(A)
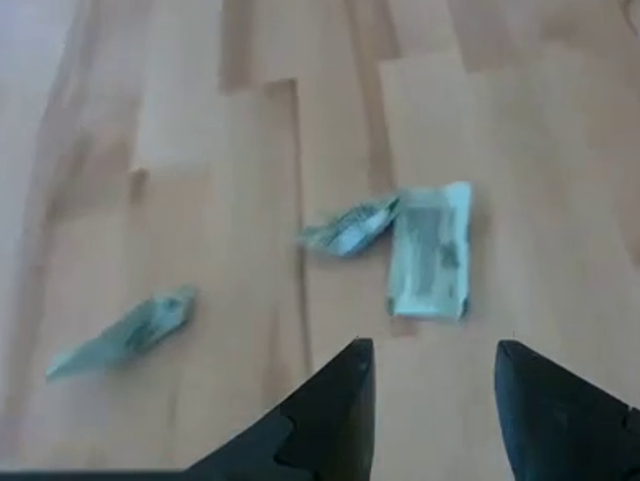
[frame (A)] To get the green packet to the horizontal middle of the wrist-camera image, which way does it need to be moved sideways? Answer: right
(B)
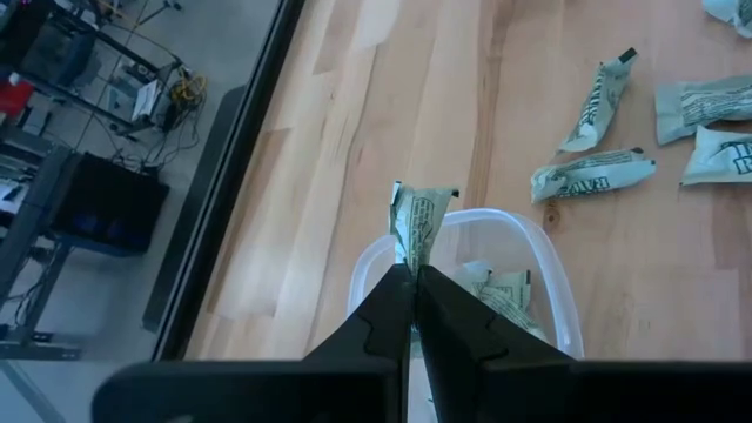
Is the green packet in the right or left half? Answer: right
